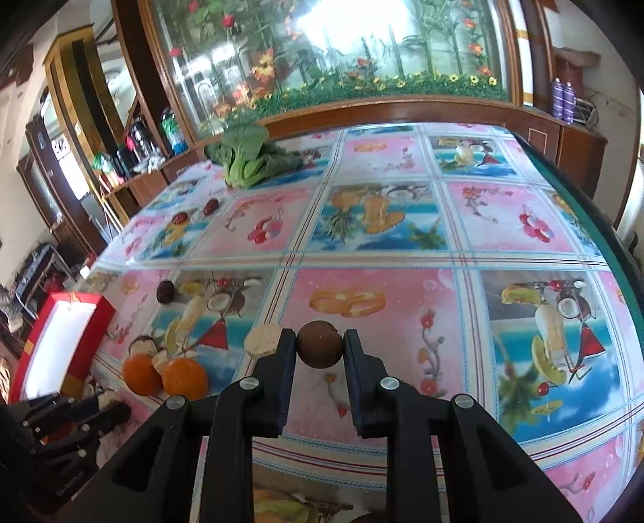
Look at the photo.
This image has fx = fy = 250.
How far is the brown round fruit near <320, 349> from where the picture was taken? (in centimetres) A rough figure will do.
11 cm.

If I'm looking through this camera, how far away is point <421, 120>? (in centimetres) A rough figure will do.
90 cm.

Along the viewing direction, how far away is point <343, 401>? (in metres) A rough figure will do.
0.13 m.

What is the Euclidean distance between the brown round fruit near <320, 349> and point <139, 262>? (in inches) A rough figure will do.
13 in.

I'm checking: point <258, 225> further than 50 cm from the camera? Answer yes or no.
No.

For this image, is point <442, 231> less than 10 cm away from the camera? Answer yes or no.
No.

